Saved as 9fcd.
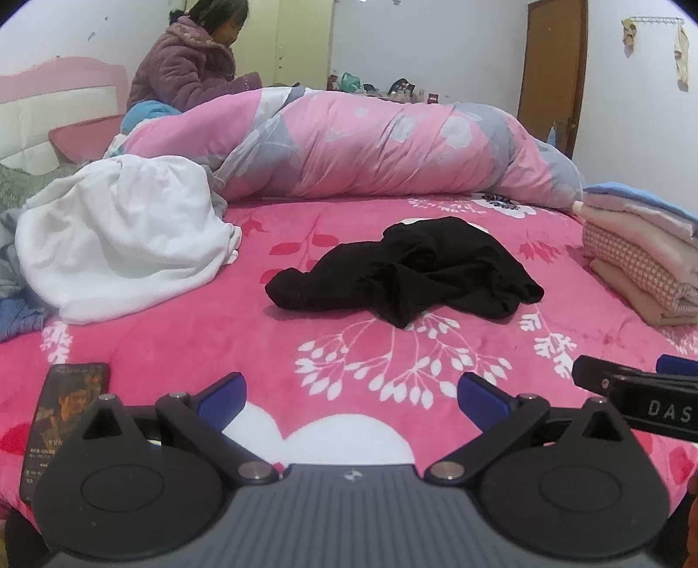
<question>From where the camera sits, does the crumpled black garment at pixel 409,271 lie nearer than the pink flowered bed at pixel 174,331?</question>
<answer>no</answer>
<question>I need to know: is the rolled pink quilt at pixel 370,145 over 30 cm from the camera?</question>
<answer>yes</answer>
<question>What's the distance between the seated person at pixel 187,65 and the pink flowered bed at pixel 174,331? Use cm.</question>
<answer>Approximately 80.7 cm.</answer>
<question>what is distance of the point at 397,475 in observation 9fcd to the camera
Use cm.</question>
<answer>Close to 6.0 cm.</answer>
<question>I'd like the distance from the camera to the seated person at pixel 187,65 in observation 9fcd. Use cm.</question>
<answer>Close to 64.4 cm.</answer>
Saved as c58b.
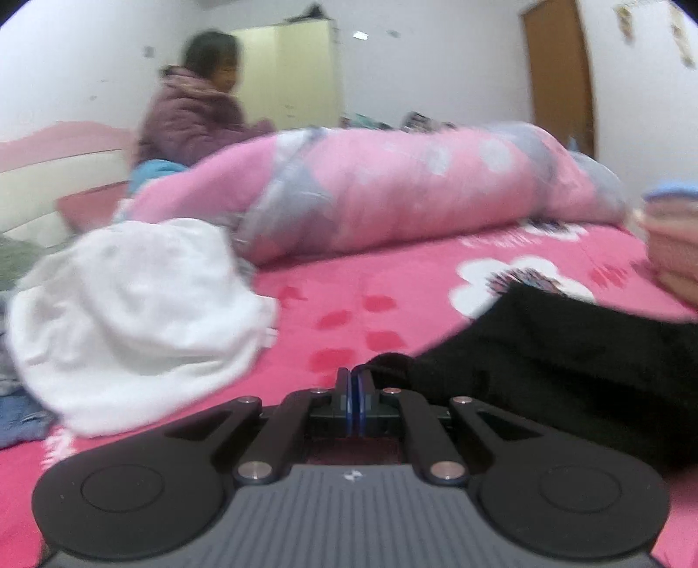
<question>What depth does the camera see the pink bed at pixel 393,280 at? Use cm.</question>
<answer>About 50.0 cm.</answer>
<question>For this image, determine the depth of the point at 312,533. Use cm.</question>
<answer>4.4 cm from the camera.</answer>
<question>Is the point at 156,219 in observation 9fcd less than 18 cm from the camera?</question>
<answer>no</answer>
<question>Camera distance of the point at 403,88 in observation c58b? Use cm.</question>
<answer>Roughly 210.0 cm.</answer>
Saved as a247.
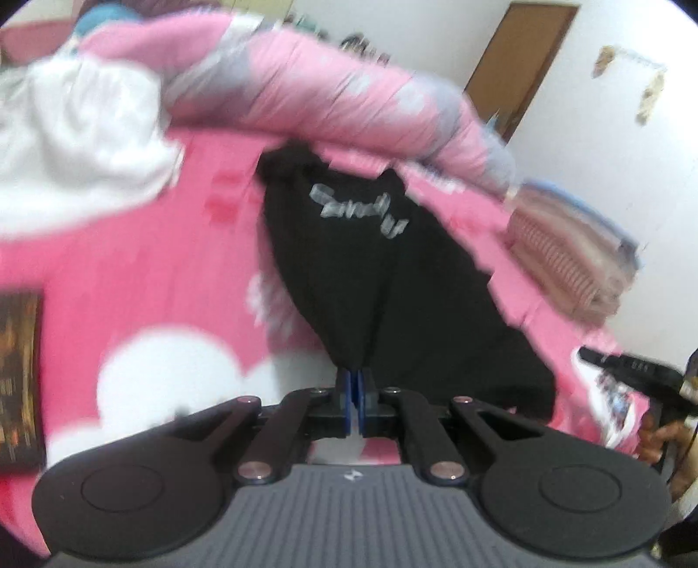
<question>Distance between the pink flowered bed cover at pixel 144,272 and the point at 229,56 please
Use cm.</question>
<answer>48.1 cm or so.</answer>
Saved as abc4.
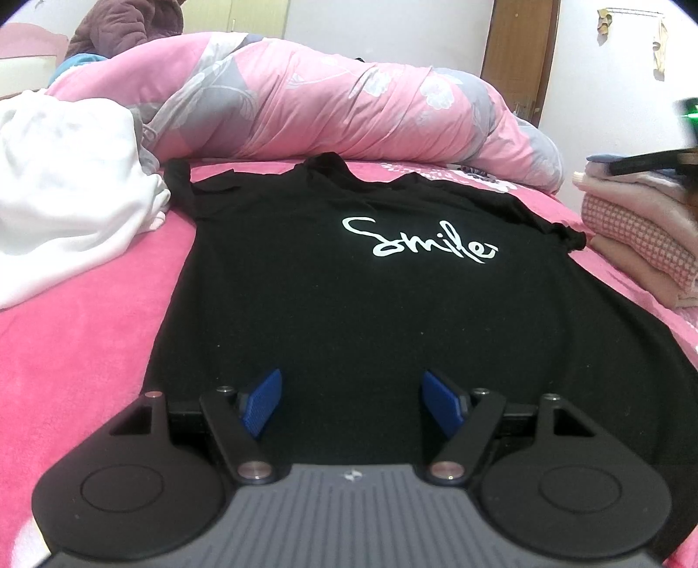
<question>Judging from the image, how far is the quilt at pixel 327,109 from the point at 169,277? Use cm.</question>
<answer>Around 43.0 cm.</answer>
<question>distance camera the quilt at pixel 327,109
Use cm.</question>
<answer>The depth is 49.1 cm.</answer>
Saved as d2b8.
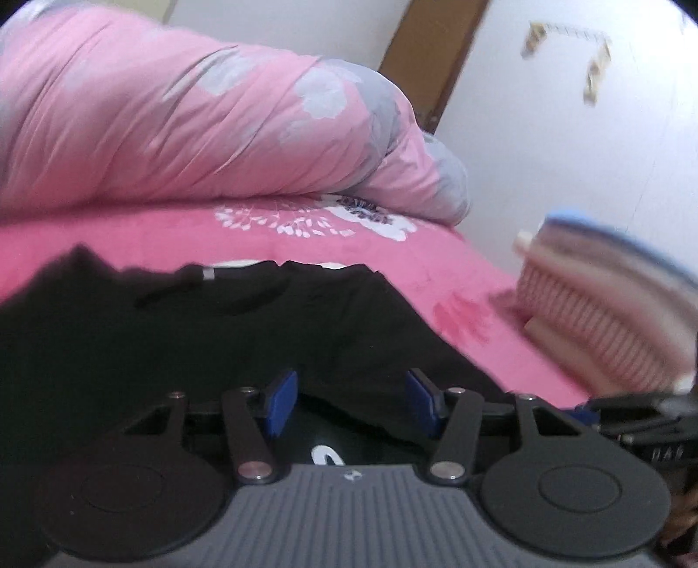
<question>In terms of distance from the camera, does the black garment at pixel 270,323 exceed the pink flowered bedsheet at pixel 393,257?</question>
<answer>no</answer>
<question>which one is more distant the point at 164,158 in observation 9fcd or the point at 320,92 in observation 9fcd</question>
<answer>That would be the point at 320,92 in observation 9fcd.</answer>
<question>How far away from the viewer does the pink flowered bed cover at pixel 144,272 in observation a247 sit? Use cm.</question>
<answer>That's 24.6 cm.</answer>
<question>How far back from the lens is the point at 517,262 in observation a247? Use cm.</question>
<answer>Depth: 66.6 cm.</answer>
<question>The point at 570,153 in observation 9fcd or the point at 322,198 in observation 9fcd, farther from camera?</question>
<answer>It's the point at 570,153 in observation 9fcd.</answer>
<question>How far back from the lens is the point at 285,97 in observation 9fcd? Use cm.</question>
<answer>61.7 cm, roughly.</answer>
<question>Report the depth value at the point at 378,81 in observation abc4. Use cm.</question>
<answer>It's 53.7 cm away.</answer>
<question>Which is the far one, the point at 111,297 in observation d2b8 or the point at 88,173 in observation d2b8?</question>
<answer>That's the point at 88,173 in observation d2b8.</answer>
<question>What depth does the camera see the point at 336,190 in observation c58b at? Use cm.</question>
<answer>Approximately 55.1 cm.</answer>
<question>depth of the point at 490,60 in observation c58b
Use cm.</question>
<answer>It's roughly 193.5 cm from the lens.</answer>
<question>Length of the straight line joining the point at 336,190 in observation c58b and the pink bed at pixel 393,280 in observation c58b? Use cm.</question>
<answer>Best guess: 19.3 cm.</answer>
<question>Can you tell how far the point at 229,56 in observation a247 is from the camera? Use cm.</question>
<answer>It's about 45.4 cm away.</answer>
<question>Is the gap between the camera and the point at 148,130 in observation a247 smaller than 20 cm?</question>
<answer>no</answer>
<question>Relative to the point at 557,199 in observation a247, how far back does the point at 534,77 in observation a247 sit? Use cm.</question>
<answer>The gap is 103.3 cm.</answer>
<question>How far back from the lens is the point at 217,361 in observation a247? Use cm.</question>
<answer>It's 21.7 cm away.</answer>
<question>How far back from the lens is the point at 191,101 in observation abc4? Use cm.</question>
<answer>Its depth is about 38.7 cm.</answer>
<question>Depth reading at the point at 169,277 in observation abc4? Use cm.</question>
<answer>The camera is 20.6 cm from the point at 169,277 in observation abc4.</answer>
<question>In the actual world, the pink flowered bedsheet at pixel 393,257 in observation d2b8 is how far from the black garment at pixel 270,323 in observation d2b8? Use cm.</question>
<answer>About 25.5 cm, straight-line.</answer>
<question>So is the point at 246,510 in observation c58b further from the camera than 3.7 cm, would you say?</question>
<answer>yes</answer>
